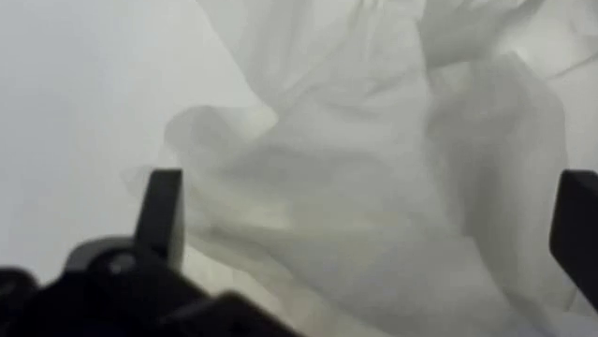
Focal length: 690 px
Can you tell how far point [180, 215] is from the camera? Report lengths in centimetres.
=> 13.8
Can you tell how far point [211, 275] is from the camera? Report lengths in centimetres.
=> 25.2
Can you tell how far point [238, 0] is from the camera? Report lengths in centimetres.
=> 24.0
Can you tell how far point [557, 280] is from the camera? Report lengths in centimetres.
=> 21.9
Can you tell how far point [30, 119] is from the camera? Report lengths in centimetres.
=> 27.0
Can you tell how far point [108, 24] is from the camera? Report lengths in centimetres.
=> 25.6
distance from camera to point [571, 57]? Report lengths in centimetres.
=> 21.6
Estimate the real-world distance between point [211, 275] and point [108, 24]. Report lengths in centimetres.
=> 10.3
